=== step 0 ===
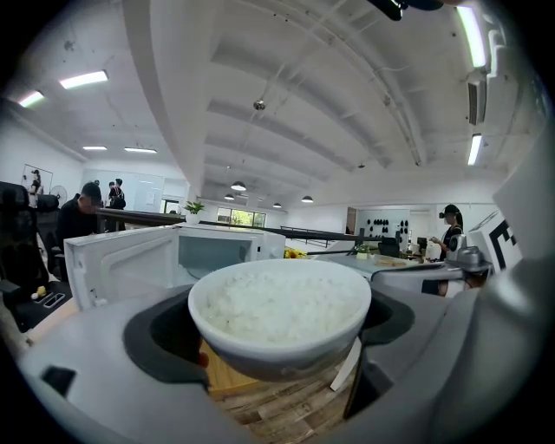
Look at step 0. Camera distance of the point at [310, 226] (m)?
About 6.13m.
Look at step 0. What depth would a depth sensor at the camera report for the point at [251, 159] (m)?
Estimated at 4.45m.
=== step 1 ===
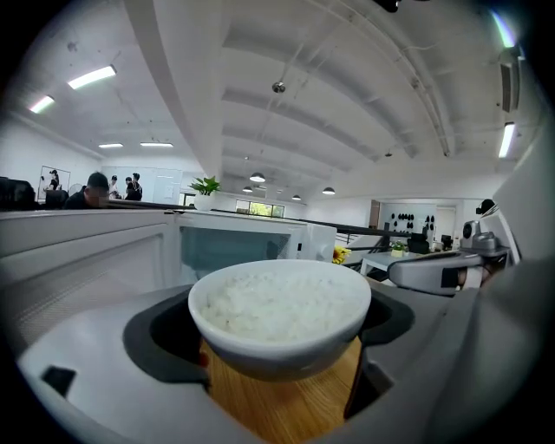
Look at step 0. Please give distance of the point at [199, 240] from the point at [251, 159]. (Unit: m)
Around 4.53m, point to point.
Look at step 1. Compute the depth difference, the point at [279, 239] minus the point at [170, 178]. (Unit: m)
Roughly -3.22m.
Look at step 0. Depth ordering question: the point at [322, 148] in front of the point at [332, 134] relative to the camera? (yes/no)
No
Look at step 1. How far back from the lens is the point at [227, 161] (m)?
The depth is 5.04m.
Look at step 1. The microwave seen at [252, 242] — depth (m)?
About 0.57m from the camera.
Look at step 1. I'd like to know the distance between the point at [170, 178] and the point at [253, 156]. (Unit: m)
Roughly 3.12m in a straight line.
